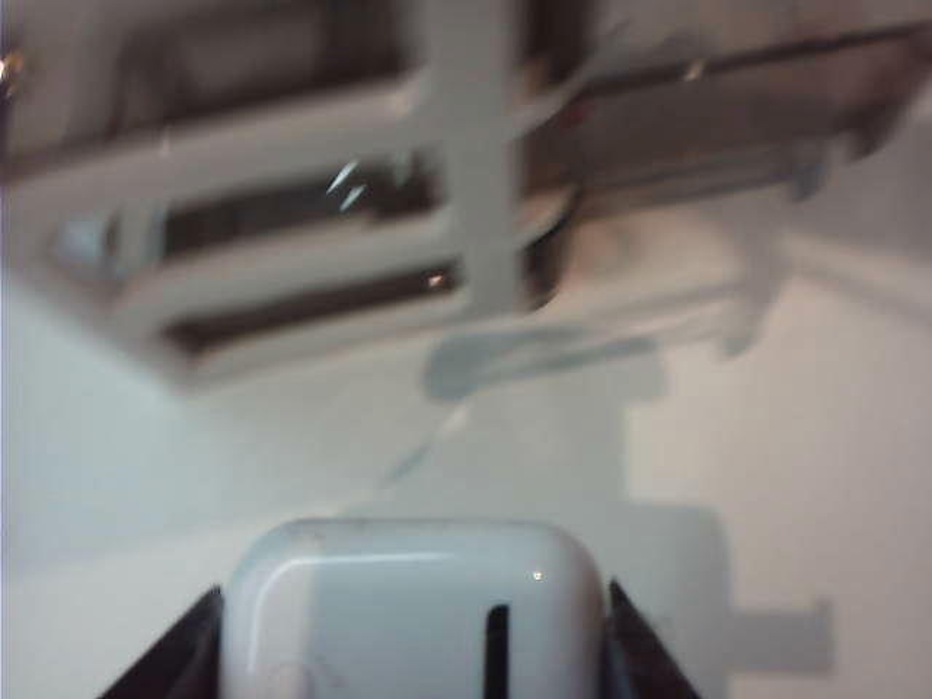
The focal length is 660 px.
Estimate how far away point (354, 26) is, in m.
0.153
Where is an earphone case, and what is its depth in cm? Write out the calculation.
Location: (411, 613)
Edge pixels: (224, 608), (605, 608)
Apparent size = 605 - 224 = 381 px
Real size ~ 4.9 cm
Distance from the camera = focal length * real size / apparent size = 660 * 4.9 / 381 = 8.5 cm
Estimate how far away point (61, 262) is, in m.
0.176
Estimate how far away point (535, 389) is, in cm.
23.6
